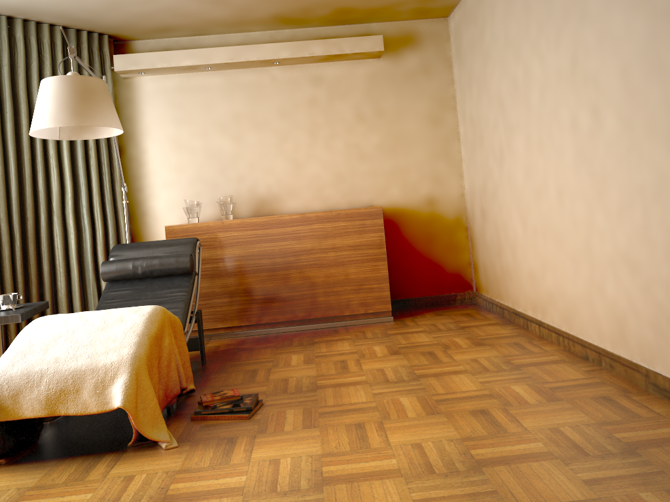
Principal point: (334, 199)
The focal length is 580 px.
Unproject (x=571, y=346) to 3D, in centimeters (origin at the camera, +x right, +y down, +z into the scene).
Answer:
(130, 81, 317)

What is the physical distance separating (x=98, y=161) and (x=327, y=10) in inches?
85.1

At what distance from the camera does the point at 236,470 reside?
205 centimetres

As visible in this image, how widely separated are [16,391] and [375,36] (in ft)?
11.8

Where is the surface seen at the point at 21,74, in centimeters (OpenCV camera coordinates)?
(-224, -89, 413)

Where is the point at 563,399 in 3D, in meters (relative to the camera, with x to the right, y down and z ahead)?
(0.97, 0.85, 2.46)

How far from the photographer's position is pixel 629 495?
64.6 inches

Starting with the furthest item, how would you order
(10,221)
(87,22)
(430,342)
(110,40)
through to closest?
(110,40) → (87,22) → (10,221) → (430,342)

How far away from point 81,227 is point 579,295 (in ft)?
11.5

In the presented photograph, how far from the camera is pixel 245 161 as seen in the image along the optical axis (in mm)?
4881

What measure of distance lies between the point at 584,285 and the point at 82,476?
2.43 metres

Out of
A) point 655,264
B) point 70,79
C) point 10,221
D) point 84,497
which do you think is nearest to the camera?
point 84,497

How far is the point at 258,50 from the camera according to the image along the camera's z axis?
4678mm

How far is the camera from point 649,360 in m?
2.45

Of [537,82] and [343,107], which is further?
[343,107]

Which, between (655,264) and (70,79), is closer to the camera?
(655,264)

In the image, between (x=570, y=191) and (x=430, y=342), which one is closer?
(x=570, y=191)

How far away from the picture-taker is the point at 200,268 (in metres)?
3.91

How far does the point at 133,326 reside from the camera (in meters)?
2.55

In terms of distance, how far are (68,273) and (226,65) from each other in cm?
204

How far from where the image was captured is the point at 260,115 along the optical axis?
16.1ft

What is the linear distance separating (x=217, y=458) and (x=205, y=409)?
0.48 meters

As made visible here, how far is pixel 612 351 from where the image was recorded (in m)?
2.75
